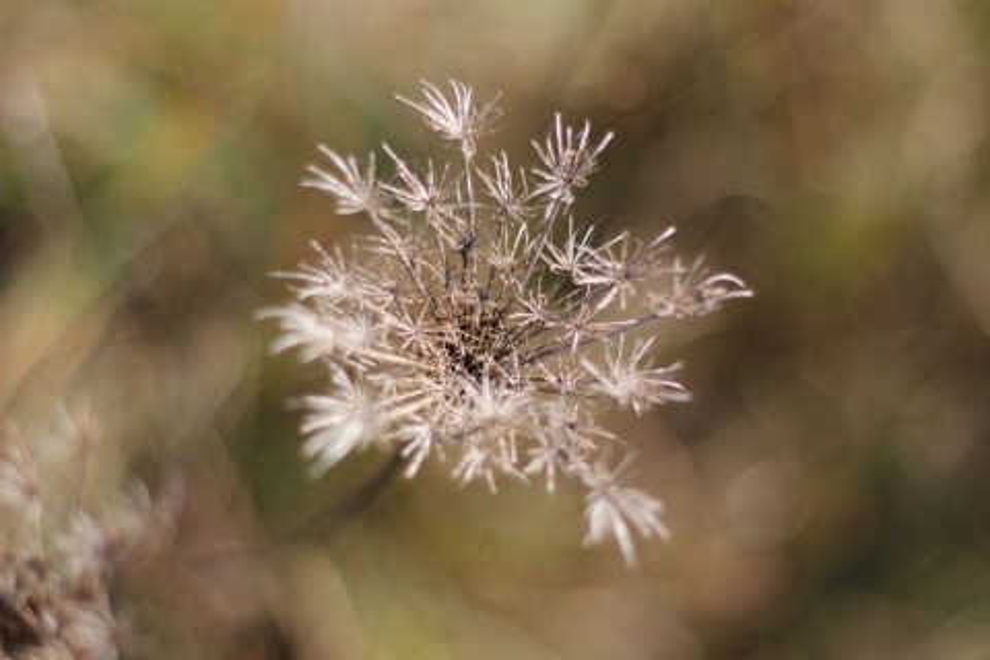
Does the spiky floret @ (487, 318) surpass 0.04 metres in width?
Yes
Find the distance between the spiky floret @ (487, 318) and the camera. Answer in metres.
0.18 metres
